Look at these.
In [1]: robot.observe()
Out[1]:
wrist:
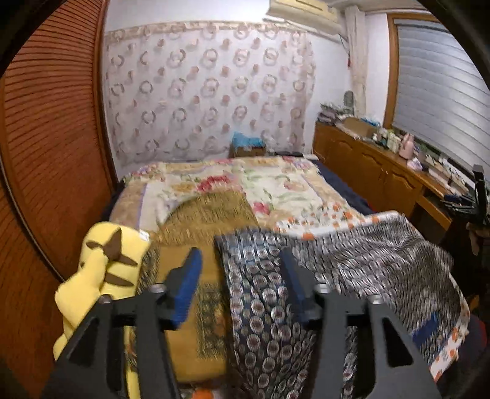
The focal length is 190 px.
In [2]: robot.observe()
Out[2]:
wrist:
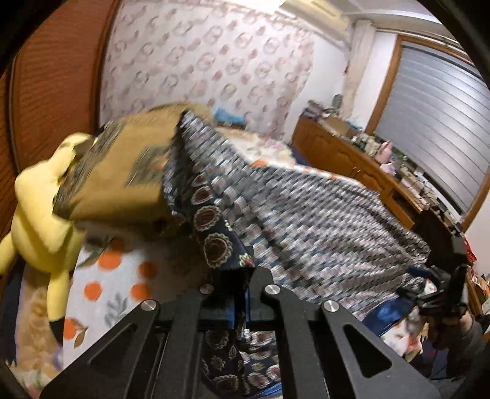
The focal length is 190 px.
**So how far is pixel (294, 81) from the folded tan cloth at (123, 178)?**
2.177 meters

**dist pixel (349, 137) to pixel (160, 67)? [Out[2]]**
1.988 meters

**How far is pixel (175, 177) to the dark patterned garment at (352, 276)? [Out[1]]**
1.014 meters

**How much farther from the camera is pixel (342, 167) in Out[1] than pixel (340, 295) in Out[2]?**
1.524 meters

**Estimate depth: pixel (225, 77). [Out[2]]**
1.590 meters

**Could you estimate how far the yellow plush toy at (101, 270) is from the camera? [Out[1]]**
0.301 meters

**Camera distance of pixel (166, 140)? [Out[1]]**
1.705 meters

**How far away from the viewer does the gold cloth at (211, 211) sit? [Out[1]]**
0.301 meters

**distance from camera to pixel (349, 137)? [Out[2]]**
1.573 meters

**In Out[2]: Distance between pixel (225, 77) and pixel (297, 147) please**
1.174 meters

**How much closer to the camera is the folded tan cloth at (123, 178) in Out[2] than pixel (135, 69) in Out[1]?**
1.054 meters

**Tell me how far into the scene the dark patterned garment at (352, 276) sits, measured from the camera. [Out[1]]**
0.272 meters

